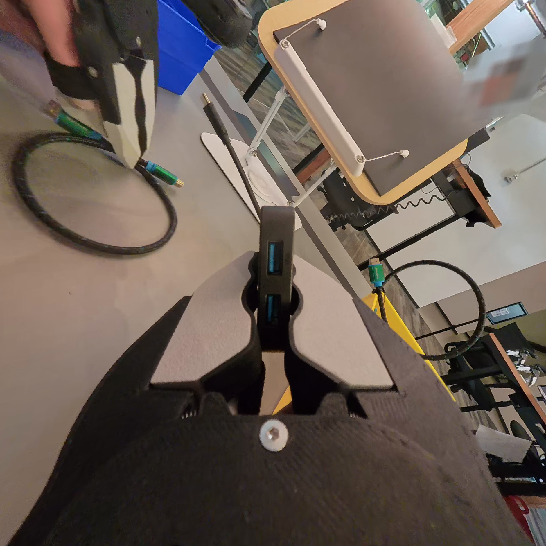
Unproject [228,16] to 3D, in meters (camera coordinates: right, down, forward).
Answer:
(-0.030, -0.172, 0.159)

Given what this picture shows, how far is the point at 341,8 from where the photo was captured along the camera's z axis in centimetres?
37.3

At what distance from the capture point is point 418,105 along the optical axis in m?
0.38

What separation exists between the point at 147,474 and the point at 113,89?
24.5 centimetres

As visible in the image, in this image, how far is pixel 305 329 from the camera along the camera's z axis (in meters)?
0.08

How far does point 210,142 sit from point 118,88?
0.24 metres

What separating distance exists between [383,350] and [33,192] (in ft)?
0.84

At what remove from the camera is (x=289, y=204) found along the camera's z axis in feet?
1.56

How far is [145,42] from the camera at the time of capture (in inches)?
7.82

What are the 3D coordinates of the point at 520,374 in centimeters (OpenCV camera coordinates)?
(193.6, 79.6, 181.9)

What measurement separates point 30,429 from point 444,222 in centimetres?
218.5

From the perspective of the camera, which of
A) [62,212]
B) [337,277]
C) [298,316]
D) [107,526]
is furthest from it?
[337,277]

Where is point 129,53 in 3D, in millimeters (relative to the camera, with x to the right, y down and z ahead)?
(-123, -188, 203)

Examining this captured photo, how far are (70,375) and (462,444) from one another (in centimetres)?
19.3

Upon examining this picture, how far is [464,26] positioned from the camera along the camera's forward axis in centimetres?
187.0

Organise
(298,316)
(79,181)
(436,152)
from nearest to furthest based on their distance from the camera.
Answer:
(298,316)
(79,181)
(436,152)

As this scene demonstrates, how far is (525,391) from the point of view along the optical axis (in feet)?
5.17

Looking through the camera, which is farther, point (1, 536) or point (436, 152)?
point (436, 152)

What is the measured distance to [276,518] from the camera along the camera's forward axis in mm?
39

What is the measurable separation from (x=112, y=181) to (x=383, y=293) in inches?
14.34

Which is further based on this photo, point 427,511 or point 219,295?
point 219,295

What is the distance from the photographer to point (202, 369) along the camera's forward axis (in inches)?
2.60

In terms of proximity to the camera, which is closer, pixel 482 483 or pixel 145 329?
pixel 482 483
